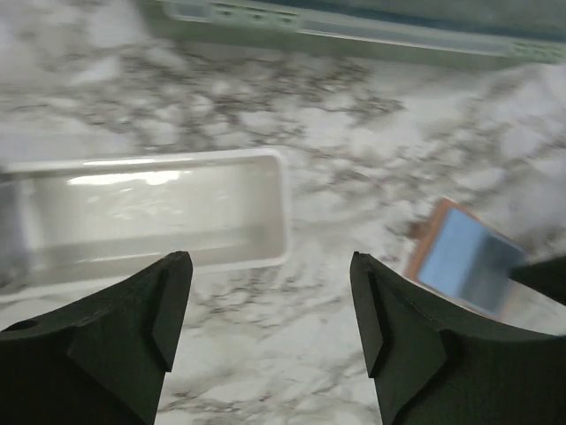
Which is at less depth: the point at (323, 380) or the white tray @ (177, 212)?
The white tray @ (177, 212).
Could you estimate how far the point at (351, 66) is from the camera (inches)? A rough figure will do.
14 inches.
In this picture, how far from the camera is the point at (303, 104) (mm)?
352 millimetres.
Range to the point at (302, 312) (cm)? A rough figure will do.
38 centimetres.
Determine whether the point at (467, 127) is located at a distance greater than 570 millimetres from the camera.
No.
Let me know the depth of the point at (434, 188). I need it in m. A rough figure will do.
0.41 metres.
